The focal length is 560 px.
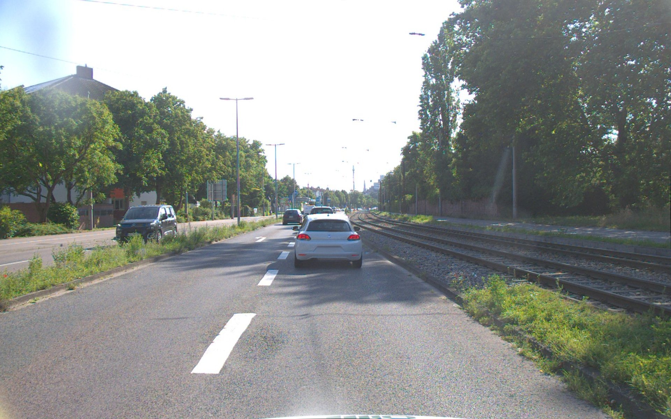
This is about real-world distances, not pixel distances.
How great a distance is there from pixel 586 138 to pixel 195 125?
47225mm

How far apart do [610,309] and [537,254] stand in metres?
8.88

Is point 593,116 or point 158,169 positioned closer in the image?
point 593,116

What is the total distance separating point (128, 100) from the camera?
5398 cm

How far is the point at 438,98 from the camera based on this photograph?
2827 inches

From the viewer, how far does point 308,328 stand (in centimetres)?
738

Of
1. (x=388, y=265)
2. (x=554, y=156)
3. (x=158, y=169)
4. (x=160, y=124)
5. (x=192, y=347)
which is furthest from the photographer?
(x=160, y=124)

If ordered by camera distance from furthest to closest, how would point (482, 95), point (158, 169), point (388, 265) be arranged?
point (158, 169) → point (482, 95) → point (388, 265)

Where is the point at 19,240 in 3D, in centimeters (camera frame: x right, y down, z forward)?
(-1832, 188, 3211)

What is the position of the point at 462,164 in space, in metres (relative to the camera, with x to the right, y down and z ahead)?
(11.50, -3.76, 53.32)

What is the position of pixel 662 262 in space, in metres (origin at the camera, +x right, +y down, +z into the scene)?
(7.97, 1.33, 13.98)

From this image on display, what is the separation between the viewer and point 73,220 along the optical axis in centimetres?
4000

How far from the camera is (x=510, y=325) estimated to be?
23.5ft

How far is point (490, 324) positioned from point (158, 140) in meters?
50.4

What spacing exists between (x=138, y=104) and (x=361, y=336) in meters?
51.9

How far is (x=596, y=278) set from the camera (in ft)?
37.8

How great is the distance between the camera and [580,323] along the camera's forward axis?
627 cm

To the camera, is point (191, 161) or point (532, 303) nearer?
point (532, 303)

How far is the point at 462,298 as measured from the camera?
9317 mm

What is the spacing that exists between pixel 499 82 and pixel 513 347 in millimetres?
29887

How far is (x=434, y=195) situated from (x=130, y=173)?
39.0 m

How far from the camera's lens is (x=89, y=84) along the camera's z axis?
71.3 m
